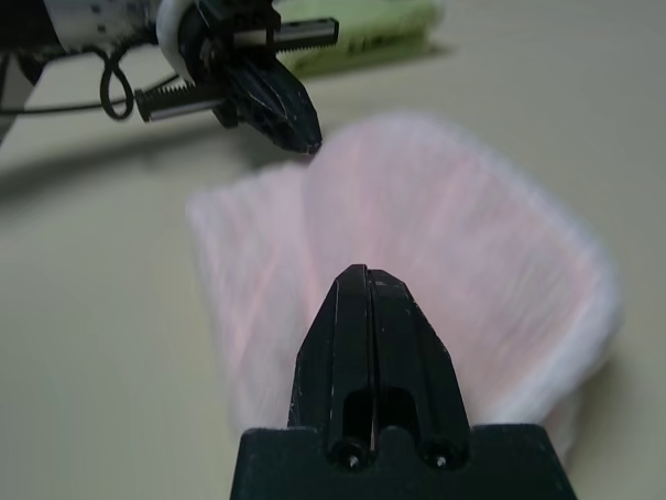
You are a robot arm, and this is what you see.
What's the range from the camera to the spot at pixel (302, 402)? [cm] 7.9 cm
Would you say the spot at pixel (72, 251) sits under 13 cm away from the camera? no
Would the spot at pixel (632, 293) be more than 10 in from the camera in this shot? no
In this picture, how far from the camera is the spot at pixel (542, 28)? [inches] 19.0 in
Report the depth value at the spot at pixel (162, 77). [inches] 17.4 in
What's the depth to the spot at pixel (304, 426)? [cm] 7.4 cm
